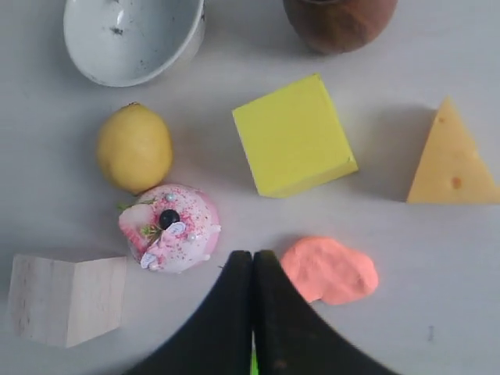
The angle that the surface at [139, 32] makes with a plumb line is 86 deg.
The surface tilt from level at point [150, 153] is 56 deg.
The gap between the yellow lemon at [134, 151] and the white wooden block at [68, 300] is 5.7 cm.
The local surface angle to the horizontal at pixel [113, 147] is 3 deg.
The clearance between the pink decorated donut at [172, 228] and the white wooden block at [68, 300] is 3.6 cm.
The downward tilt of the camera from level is 70 deg.
